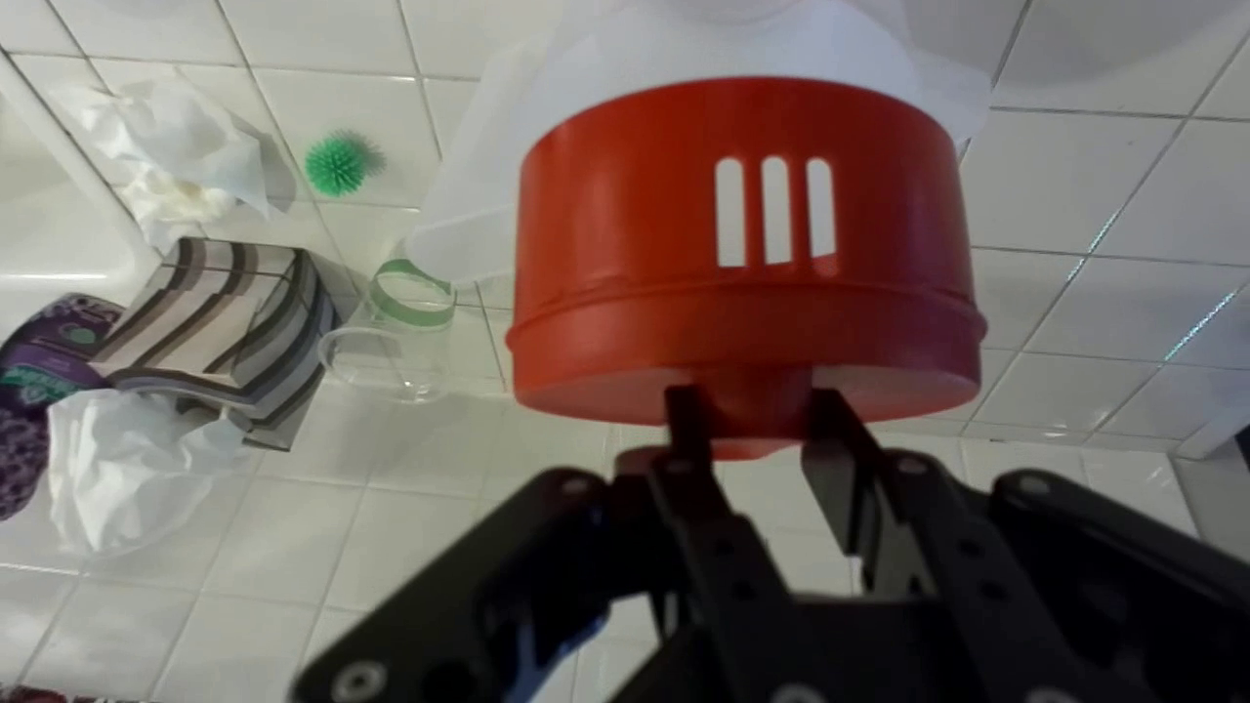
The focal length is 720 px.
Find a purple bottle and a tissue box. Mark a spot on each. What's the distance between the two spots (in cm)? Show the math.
Purple bottle: at (50, 350), depth ≈ 64.0 cm
Tissue box: at (215, 338), depth ≈ 53.3 cm
Gap across the image ≈ 20.9 cm
Depth gap = 64.0 − 53.3 = 10.7 cm
Total distance = √(gap across the image² + depth gap²) = √(20.9² + 10.7²) = 23.5 cm
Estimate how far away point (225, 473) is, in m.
0.532
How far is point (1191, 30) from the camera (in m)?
0.367
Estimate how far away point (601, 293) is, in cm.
14.5
